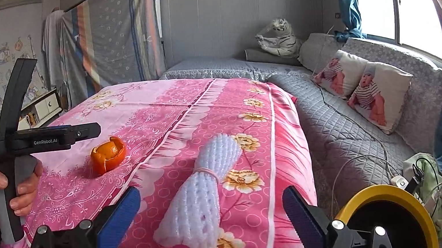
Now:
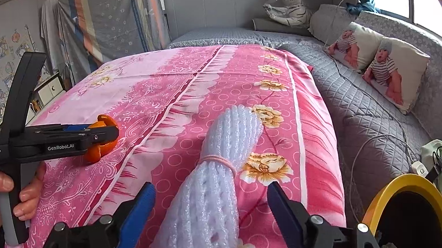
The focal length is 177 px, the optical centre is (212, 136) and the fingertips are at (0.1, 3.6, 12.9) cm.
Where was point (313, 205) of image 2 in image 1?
[279, 207]
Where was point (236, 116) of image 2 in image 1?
[220, 142]
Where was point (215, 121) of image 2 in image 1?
[205, 145]
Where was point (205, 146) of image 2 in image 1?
[197, 163]
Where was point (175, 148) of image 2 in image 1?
[173, 166]
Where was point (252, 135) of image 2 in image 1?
[232, 156]
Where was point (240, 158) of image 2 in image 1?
[222, 171]
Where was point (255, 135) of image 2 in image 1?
[234, 156]
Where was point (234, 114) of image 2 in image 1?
[219, 140]
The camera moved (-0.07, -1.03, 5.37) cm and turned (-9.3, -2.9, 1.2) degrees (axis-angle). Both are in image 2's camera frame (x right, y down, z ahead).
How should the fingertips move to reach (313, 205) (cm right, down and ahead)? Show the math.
In image 1: (279, 207)
Lens distortion: too large to triangulate
Depth: about 11.9 cm
Right of the camera: about 8.2 cm
Down from the camera: about 5.5 cm
From the fingertips = (right, down, depth) - fingertips = (8.2, 5.5, 11.9) - (0.1, 3.6, 12.9) = (8.1, 1.9, -1.0) cm
If I closed now, would that point be between the fingertips? no
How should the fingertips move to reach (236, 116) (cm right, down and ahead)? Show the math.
In image 1: (220, 142)
Lens distortion: small
With the camera's turn undone = (220, 142) rotated by (9.3, 2.9, -1.2) degrees = (229, 113)
Shift in x = 229 - 236 = -7 px, too small to triangulate
Depth: about 15.3 cm
Right of the camera = (x - centre x) * depth / focal length = (236 - 212) * 15.3 / 177 = 2.1 cm
Down from the camera = (y - centre y) * depth / focal length = (116 - 136) * 15.3 / 177 = -1.7 cm
From the fingertips = (right, down, depth) - fingertips = (2.1, -1.7, 15.3) - (0.1, 3.6, 12.9) = (2.0, -5.3, 2.4) cm
If I closed now, would that point be between the fingertips? no
